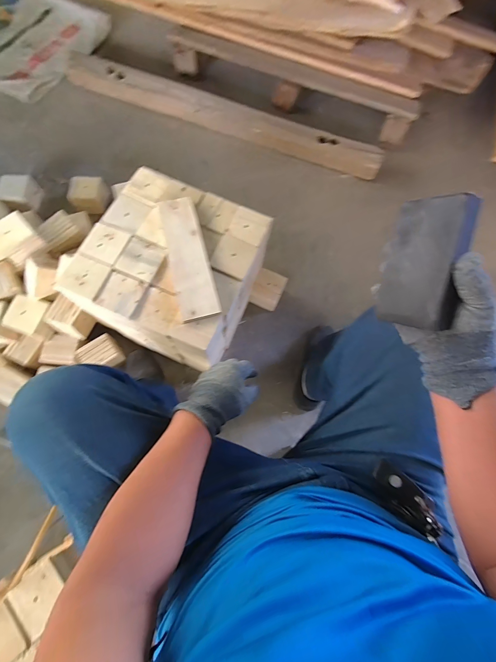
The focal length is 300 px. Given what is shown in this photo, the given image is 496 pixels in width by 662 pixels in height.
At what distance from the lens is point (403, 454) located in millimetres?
409

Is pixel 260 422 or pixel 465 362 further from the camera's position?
pixel 260 422

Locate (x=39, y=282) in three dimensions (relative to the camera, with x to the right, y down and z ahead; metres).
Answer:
(-0.527, -0.123, 0.747)

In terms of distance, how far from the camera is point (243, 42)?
3.485ft

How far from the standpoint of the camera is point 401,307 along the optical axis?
34.1cm

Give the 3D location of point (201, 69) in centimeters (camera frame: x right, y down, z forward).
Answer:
(-19.8, -110.6, 124.8)

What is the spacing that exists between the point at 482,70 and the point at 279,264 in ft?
2.757

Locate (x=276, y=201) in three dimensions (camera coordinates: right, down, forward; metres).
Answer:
(0.099, -0.451, 1.032)

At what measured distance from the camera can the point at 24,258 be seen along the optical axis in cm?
76.3

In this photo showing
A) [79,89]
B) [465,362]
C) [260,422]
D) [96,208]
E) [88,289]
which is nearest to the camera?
[465,362]

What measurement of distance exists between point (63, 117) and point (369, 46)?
1.115 meters

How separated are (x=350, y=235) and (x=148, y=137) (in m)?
0.868

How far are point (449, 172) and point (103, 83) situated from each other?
1.407 meters

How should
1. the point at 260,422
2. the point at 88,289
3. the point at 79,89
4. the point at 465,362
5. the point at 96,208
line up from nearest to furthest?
the point at 465,362, the point at 88,289, the point at 260,422, the point at 96,208, the point at 79,89

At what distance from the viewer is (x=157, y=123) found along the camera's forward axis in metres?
1.147

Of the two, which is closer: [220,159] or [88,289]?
[88,289]

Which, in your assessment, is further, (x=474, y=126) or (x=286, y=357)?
(x=474, y=126)

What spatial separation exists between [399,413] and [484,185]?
1.168 meters

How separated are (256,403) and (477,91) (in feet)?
4.139

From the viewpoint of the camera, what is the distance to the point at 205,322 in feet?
2.072

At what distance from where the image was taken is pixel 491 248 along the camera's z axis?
1.328 m

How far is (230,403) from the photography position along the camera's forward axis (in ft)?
1.463

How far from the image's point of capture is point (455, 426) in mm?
340
